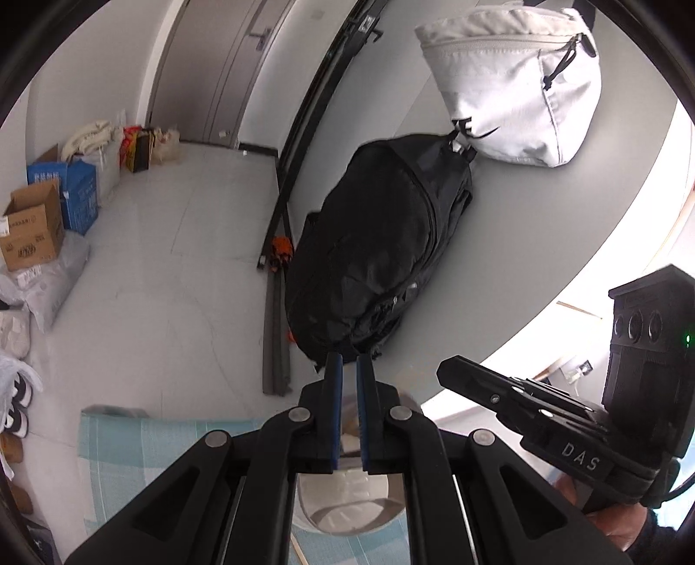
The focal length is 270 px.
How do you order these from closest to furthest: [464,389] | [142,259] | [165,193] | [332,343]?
[464,389] < [332,343] < [142,259] < [165,193]

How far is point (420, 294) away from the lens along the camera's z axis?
46.4 cm

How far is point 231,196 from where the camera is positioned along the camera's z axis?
133.2 cm

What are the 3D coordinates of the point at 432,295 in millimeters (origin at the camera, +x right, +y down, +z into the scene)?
(145, -3, 438)

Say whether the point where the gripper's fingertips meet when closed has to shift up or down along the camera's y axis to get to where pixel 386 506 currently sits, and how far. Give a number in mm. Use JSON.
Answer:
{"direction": "down", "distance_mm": 143}

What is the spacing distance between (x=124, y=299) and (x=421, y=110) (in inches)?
40.67

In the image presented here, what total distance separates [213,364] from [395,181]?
27.36 inches

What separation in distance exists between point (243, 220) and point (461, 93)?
1220 mm

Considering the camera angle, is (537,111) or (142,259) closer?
(537,111)

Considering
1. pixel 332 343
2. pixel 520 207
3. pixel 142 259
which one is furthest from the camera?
pixel 142 259

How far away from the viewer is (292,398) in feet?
2.456

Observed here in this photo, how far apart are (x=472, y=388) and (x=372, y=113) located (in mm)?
823

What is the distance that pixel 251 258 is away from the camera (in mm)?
1071

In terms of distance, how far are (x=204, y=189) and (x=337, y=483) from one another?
1557 mm

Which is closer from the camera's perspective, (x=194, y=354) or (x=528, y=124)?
(x=528, y=124)

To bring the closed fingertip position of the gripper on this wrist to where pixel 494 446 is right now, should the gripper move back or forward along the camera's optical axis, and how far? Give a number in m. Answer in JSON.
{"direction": "back", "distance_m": 0.074}

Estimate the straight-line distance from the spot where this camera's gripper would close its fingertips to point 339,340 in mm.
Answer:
345

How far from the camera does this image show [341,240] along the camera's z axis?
0.411m

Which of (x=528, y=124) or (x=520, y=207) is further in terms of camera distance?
(x=520, y=207)

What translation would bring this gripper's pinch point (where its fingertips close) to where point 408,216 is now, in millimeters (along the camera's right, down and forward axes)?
(78, -135, 188)

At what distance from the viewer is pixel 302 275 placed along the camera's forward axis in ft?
1.723

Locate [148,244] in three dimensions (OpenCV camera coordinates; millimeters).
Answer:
(-816, -218, 866)

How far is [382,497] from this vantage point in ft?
0.593

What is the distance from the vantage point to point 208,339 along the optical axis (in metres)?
0.754

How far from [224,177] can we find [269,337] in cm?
119.3

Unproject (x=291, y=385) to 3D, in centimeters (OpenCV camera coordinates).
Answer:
(-16.8, 27.0, 77.2)

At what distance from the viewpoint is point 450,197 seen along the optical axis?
0.327 metres
